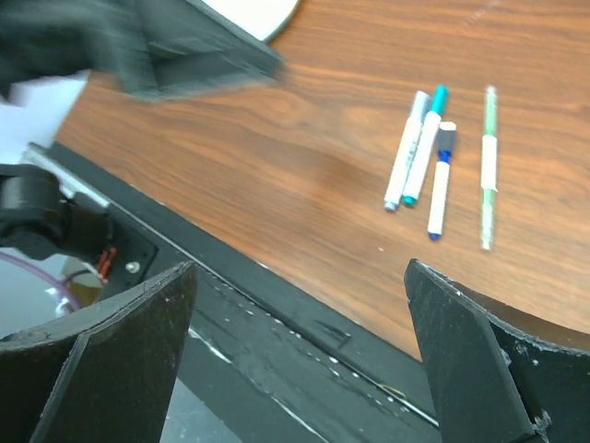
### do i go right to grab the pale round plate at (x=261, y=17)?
No

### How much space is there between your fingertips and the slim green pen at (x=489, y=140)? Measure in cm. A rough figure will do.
The Euclidean distance from the gripper fingertips to the slim green pen at (x=489, y=140) is 26 centimeters.

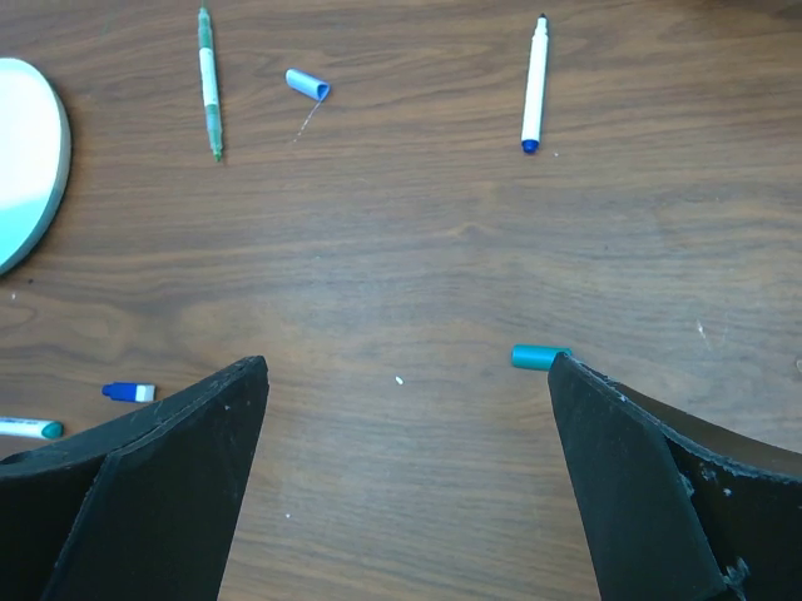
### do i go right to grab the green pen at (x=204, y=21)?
No

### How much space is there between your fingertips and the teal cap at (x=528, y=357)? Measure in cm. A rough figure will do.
The Euclidean distance from the gripper fingertips to the teal cap at (x=528, y=357) is 13 centimeters.

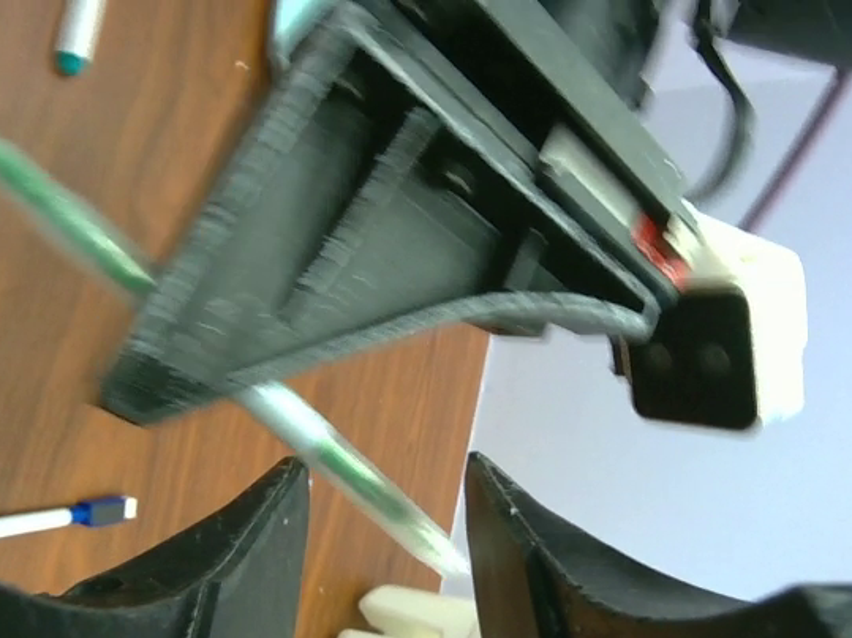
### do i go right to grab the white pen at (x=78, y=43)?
No

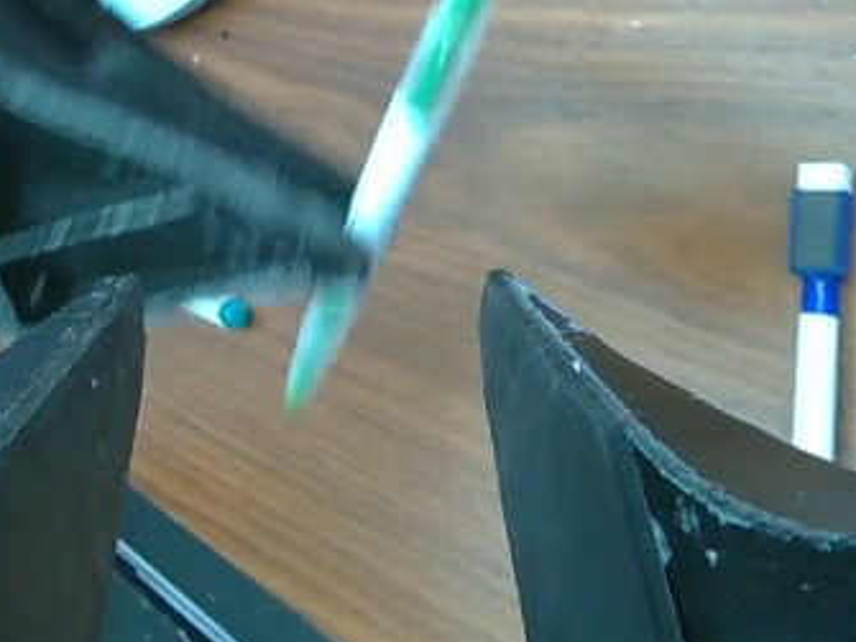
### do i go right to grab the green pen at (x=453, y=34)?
Yes

